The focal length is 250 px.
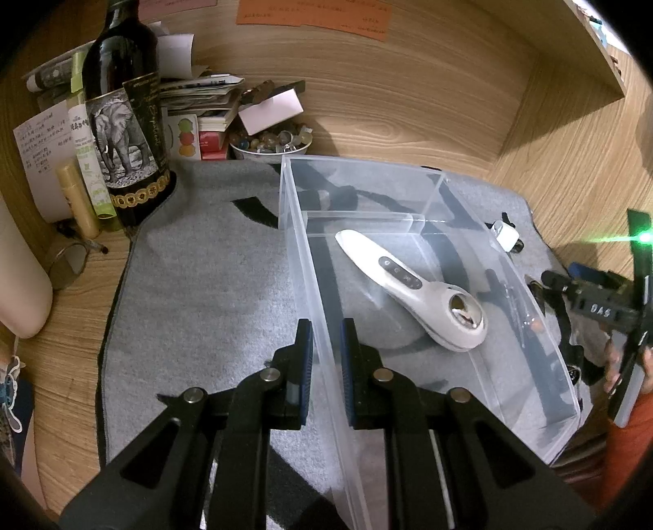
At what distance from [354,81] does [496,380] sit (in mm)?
403

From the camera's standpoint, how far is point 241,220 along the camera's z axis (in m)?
0.233

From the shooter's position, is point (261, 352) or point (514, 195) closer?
point (261, 352)

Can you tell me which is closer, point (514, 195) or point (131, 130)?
point (131, 130)

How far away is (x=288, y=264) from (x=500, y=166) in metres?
0.500

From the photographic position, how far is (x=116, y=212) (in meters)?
0.173

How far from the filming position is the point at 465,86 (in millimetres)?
300

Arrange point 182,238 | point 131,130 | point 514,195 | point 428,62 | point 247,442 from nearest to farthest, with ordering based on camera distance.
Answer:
point 247,442
point 131,130
point 182,238
point 428,62
point 514,195

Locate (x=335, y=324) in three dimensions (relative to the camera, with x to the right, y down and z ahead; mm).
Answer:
(7, 45, 181)

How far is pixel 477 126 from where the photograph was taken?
36.3 centimetres

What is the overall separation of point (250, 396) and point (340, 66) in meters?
0.382

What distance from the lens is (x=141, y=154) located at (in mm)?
149

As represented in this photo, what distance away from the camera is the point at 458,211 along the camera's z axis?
0.205 meters

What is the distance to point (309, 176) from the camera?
0.651ft

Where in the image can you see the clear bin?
(527, 343)

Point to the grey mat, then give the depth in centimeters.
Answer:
[204,285], 18.3 centimeters

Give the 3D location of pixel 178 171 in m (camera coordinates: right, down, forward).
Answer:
(-0.155, -0.097, 0.218)

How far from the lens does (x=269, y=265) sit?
20.6cm

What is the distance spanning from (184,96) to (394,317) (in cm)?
28.1
